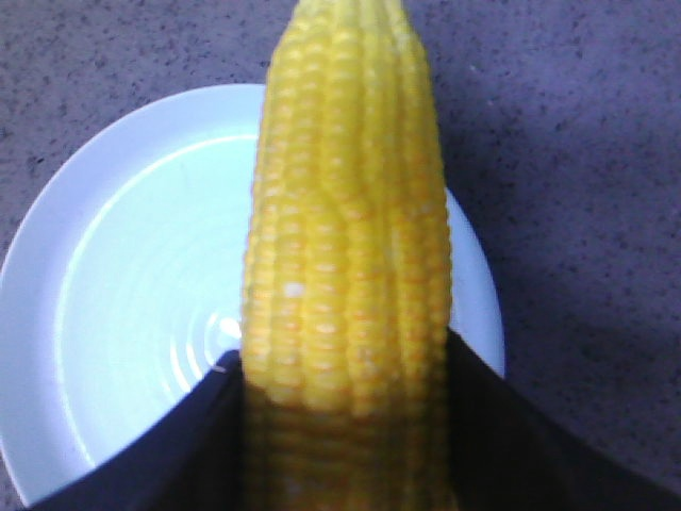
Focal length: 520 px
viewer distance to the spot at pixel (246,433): 10.1 cm
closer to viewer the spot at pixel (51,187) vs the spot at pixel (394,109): the spot at pixel (394,109)
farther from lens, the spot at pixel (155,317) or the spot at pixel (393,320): the spot at pixel (155,317)
